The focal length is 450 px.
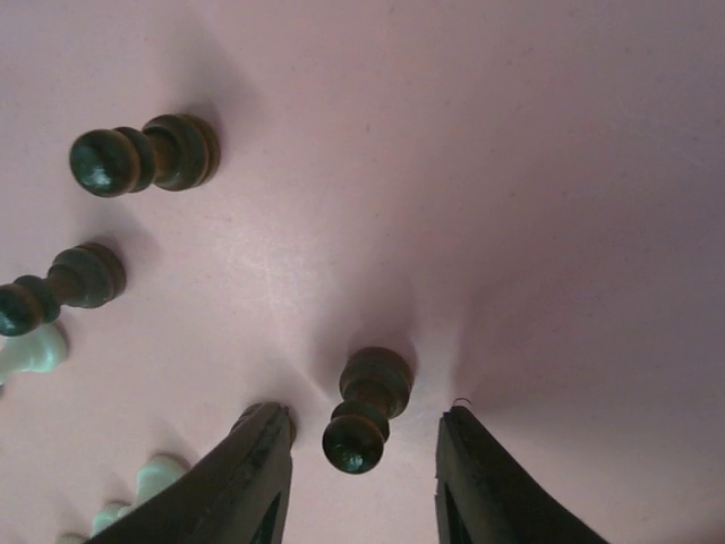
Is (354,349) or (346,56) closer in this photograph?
(346,56)

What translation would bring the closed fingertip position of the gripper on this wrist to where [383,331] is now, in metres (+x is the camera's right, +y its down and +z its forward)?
(0.003, -0.021, 0.003)

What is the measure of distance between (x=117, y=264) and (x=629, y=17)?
11.5 cm

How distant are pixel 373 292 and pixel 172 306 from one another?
5.1cm

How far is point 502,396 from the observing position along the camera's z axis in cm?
9.7

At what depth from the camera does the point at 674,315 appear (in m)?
0.083

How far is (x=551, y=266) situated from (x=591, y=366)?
0.076 feet

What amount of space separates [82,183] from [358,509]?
101mm

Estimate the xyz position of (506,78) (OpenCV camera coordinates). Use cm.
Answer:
(2.5, -3.3, 7.6)

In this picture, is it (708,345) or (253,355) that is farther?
(253,355)

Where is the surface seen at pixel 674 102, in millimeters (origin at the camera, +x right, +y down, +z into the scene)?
(51, -27, 71)

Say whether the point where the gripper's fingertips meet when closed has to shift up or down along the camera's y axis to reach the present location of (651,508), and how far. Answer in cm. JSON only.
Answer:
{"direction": "down", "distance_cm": 1.9}

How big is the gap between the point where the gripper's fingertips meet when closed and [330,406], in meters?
0.016

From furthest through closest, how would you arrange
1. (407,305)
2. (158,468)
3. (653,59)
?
1. (158,468)
2. (407,305)
3. (653,59)

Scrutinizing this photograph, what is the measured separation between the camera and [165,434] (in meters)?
0.125

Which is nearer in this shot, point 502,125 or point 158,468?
point 502,125

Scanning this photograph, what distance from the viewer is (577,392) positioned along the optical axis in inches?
3.63

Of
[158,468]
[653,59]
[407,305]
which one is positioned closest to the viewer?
[653,59]

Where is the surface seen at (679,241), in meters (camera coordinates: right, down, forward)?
(0.056, -0.005, 0.078)

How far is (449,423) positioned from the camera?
0.278ft

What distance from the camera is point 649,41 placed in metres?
0.069

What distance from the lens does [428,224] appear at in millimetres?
88

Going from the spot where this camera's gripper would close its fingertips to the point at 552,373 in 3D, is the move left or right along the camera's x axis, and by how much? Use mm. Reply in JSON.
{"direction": "right", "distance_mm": 38}

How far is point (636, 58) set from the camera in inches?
2.78

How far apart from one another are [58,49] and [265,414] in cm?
8.8

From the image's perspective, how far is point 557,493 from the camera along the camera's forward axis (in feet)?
0.333
